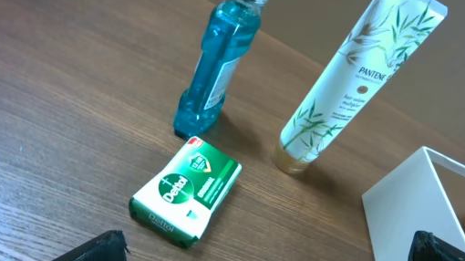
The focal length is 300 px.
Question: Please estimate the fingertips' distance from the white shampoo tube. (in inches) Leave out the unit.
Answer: 8.5

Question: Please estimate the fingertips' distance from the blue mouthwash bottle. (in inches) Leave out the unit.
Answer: 7.5

